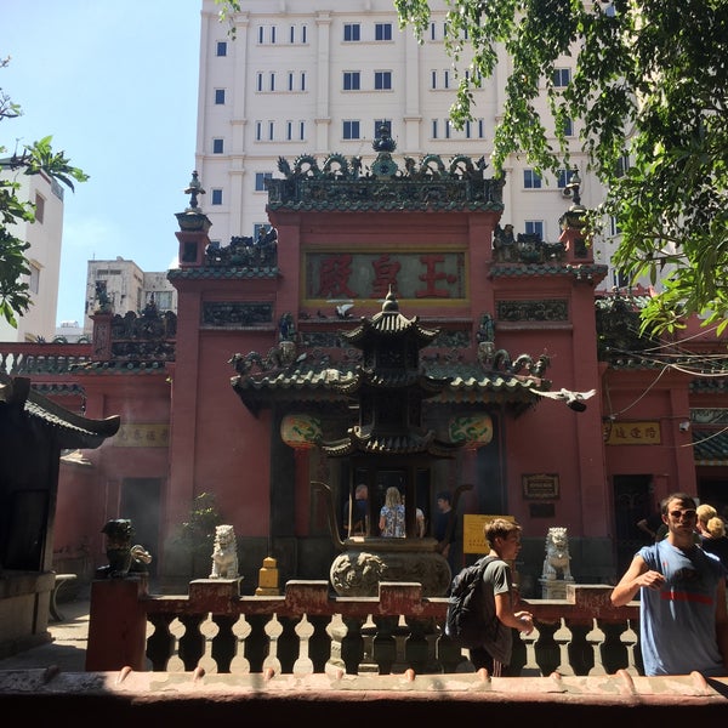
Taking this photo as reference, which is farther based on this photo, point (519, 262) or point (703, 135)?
point (519, 262)

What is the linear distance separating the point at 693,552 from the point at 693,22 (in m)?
6.05

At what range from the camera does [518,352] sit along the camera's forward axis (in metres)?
14.9

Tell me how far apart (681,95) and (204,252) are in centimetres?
1015

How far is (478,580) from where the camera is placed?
15.3 ft

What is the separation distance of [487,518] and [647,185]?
665cm

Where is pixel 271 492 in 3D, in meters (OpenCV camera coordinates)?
(-1.77, 2.44, 13.96)

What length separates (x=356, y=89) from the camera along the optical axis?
149 feet

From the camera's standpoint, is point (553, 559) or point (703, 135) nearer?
point (703, 135)

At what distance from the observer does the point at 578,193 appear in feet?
52.0

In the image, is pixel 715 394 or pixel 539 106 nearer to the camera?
pixel 715 394

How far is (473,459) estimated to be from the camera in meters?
14.1

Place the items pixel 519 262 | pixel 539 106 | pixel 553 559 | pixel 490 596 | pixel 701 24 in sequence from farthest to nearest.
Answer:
pixel 539 106 > pixel 519 262 > pixel 553 559 > pixel 701 24 > pixel 490 596

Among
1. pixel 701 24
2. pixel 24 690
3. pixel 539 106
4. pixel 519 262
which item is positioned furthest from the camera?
pixel 539 106

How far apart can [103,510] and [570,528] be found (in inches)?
380

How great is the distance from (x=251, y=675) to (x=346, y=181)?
13.2 meters

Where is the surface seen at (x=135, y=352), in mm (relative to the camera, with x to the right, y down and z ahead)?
(-5006, -252, 16000)

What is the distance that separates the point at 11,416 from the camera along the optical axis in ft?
28.1

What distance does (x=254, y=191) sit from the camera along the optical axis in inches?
1768

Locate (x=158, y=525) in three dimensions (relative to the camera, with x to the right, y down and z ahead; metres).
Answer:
(-4.54, 3.58, 16.14)

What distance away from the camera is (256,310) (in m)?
15.2

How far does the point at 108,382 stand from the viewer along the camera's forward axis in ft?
51.6

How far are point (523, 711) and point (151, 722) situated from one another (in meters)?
1.66
